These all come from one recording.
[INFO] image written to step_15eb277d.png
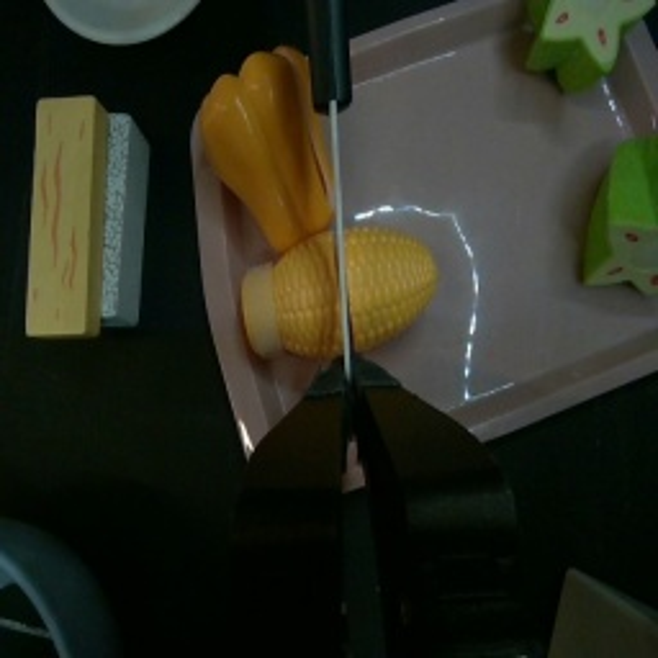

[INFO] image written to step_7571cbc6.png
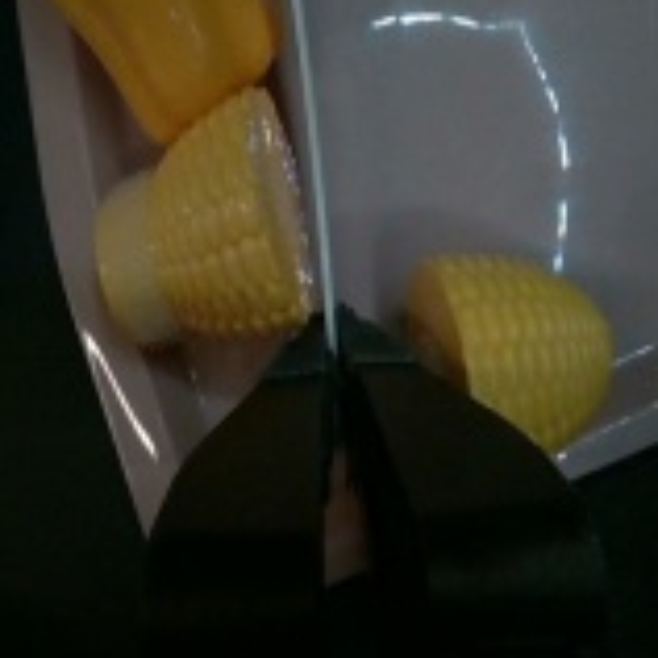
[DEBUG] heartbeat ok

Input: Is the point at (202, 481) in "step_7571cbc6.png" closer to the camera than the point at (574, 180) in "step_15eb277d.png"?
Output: yes
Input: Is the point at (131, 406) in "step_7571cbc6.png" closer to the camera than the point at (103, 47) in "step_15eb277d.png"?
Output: yes
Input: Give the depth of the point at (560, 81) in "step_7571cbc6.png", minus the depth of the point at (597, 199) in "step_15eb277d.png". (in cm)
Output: -2.3 cm
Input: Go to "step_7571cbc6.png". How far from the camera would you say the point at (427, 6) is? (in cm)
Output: roughly 15.3 cm
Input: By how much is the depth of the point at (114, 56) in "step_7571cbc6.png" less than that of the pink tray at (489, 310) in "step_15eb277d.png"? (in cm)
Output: 5.4 cm
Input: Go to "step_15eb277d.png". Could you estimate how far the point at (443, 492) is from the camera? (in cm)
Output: roughly 7.3 cm
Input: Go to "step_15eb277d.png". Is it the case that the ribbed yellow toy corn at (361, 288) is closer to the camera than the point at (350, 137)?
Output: yes
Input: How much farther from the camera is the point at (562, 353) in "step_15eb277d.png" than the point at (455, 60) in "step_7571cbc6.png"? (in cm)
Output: 2.4 cm
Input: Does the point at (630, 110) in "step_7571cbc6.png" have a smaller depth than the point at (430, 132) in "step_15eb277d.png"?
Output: yes
